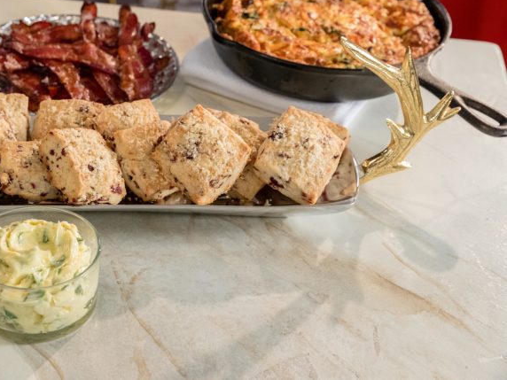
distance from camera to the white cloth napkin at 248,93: 1.143 m
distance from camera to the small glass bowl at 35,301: 0.850 m
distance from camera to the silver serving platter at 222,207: 0.947 m
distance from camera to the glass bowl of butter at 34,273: 0.854 m
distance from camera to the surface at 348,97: 1.104 m
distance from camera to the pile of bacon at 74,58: 1.146 m
